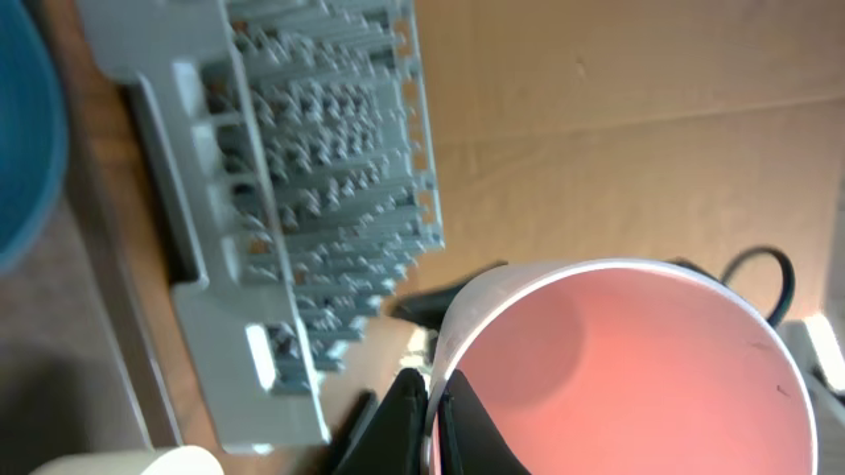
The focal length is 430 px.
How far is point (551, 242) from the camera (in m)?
0.900
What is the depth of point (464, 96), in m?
0.850
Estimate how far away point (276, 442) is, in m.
0.353
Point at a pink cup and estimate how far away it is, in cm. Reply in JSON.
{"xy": [629, 368], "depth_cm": 11.4}
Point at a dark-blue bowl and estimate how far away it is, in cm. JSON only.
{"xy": [33, 119], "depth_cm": 19.9}
